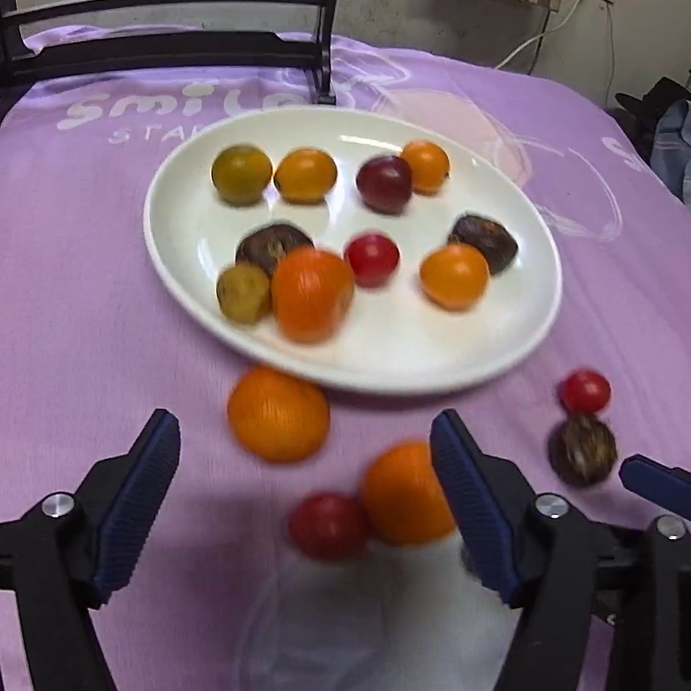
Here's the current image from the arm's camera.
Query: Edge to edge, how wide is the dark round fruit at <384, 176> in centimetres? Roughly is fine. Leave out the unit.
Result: 4
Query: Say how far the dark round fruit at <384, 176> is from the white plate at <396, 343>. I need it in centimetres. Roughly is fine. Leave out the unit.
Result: 11
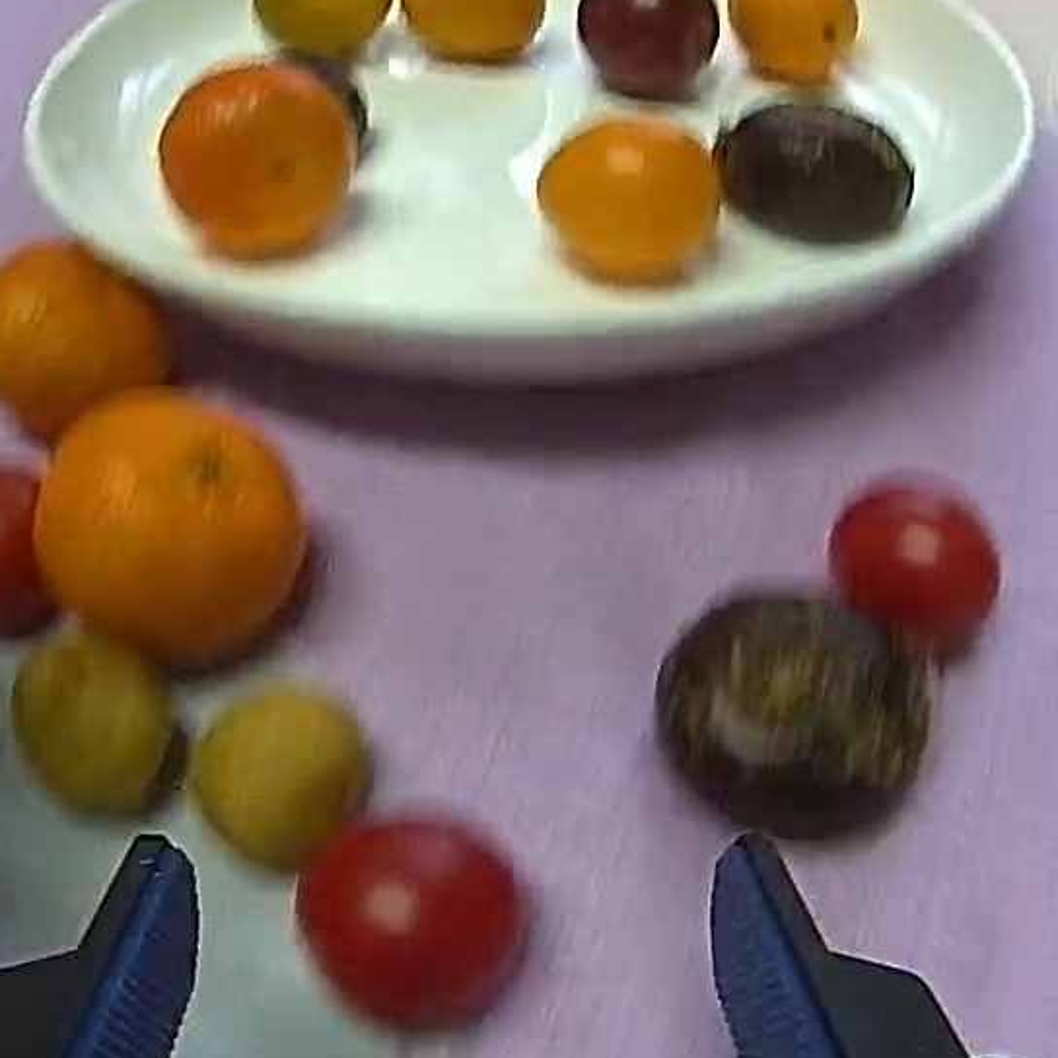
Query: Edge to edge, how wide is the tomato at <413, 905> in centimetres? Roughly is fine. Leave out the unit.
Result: 3
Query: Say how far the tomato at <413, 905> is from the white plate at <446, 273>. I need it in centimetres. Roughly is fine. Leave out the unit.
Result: 16
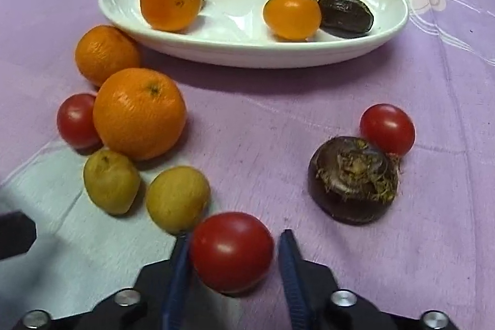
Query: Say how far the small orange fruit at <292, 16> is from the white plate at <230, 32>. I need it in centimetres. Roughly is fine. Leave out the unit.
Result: 5
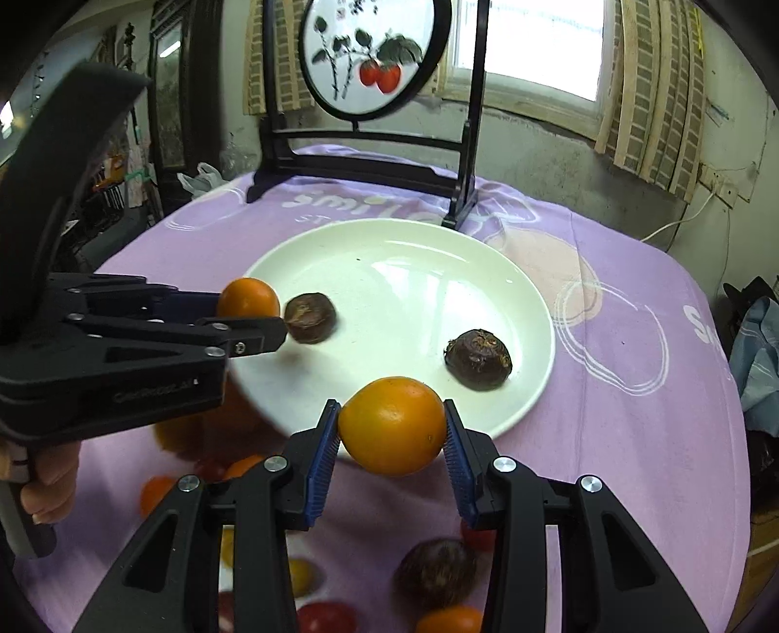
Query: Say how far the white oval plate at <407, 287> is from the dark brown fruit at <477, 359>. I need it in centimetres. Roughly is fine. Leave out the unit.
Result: 11
